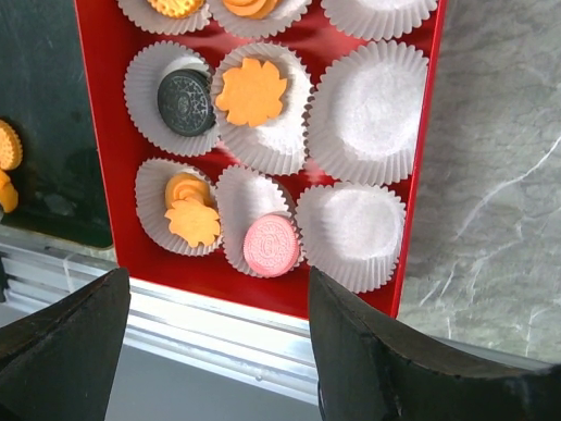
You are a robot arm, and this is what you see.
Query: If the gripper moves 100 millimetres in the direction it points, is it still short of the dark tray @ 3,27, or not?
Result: yes
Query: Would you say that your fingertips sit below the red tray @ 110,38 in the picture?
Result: yes
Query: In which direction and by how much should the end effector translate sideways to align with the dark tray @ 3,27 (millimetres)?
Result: 188 millimetres to the left
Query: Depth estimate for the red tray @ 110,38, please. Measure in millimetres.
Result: 276 millimetres
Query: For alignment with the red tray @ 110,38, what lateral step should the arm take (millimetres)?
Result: 75 millimetres to the left
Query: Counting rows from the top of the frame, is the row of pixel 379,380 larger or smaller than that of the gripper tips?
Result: larger
